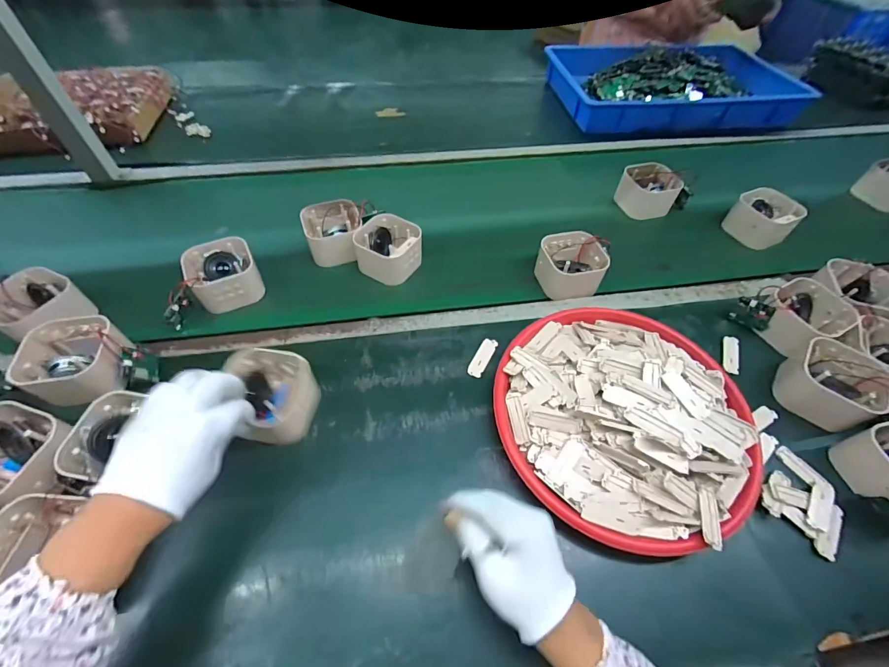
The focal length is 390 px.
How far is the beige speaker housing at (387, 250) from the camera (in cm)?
61.0
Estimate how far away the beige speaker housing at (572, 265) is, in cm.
60.4
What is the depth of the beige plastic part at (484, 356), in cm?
52.1
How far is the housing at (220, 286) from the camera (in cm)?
57.4
